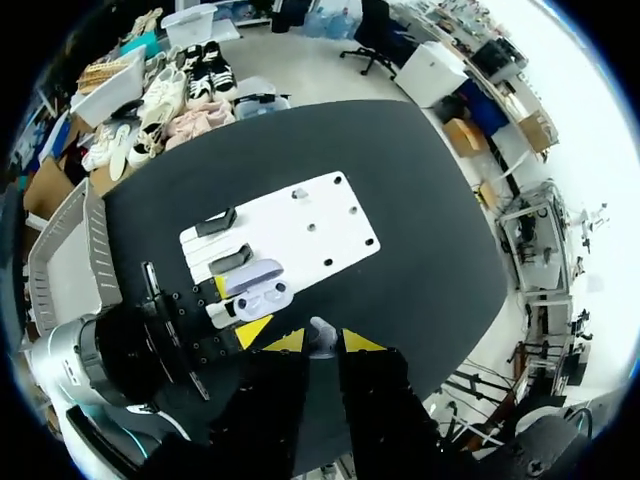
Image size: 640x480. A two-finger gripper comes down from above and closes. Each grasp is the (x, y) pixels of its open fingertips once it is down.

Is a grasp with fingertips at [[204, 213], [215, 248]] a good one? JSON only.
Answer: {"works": true}

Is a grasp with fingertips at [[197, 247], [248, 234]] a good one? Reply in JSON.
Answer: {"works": false, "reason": "slips"}

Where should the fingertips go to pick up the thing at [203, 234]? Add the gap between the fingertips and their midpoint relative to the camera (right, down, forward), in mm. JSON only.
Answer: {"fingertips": [[214, 214], [223, 238]], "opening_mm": 42, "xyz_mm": [-158, -37, 287]}

